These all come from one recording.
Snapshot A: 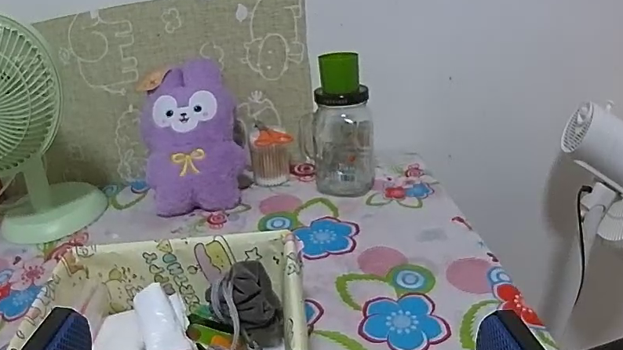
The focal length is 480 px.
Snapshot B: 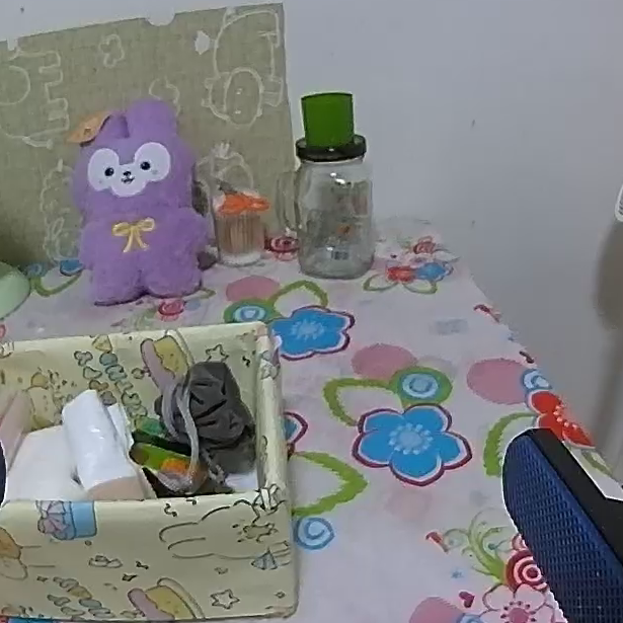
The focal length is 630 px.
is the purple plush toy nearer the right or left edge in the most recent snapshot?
left
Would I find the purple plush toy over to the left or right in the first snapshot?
left
